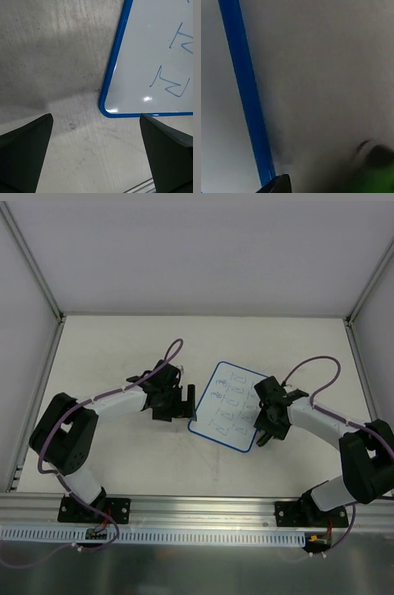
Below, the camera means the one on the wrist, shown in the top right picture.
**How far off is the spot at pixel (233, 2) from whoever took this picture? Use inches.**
5.5

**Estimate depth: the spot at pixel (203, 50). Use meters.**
0.148

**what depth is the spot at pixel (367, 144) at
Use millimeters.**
155

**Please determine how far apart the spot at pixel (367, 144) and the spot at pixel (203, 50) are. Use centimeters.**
7.2

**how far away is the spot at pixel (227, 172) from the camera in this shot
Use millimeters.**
168

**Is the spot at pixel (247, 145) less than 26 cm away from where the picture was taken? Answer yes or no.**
yes

